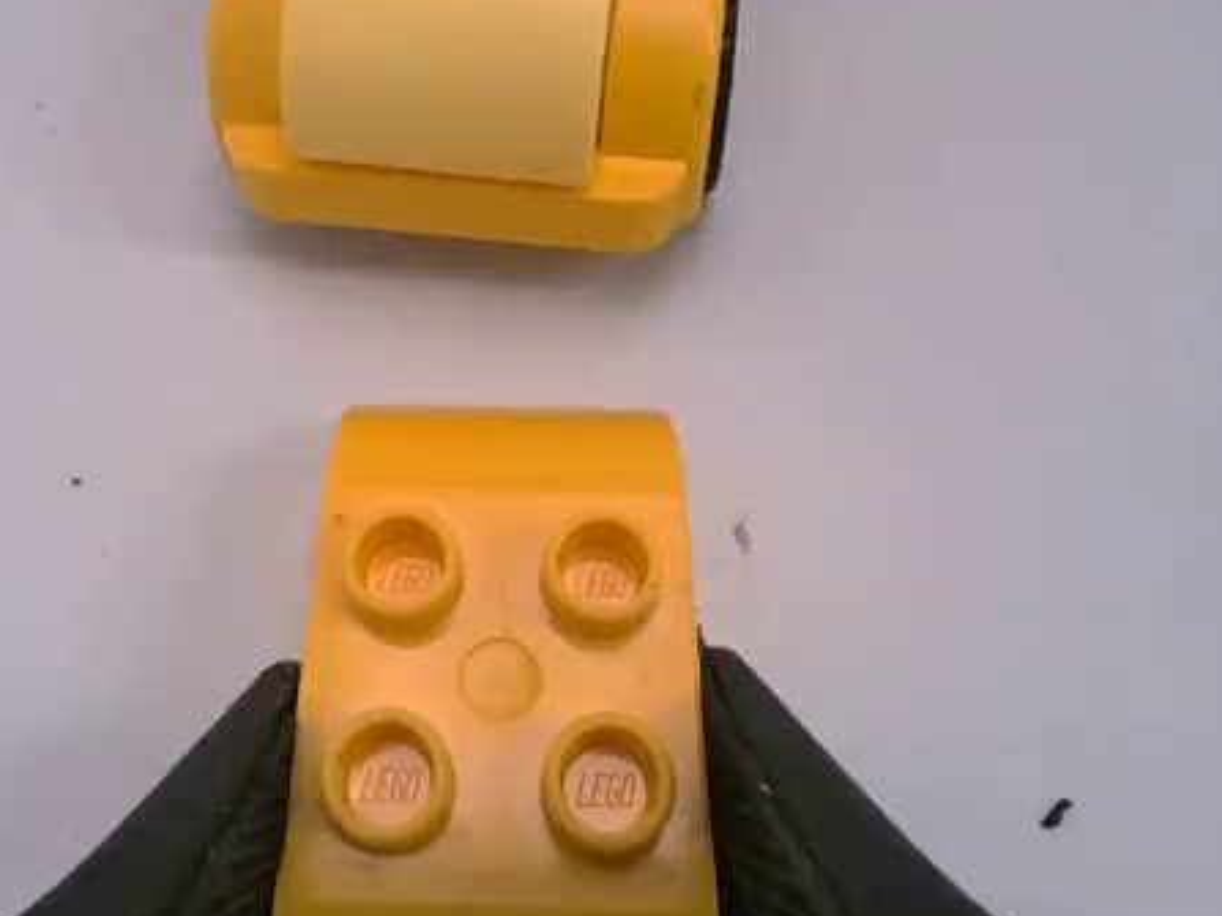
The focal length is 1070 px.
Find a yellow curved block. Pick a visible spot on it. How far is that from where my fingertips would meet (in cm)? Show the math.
Where the fingertips would meet: at (501, 715), depth ≈ 9.5 cm
Yellow curved block: at (501, 810), depth ≈ 8.2 cm
Forward = object depth − fingertip depth = 8.2 − 9.5 = -1.3 cm
Right of the fingertips ≈ 0.0 cm
Down from the fingertips ≈ 0.3 cm
Total distance = √(forward² + right² + down²) = √((-1.3)² + 0.0² + 0.3²) = 1.3 cm
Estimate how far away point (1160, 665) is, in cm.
10.4
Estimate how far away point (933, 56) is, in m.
0.15
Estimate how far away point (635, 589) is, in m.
0.09
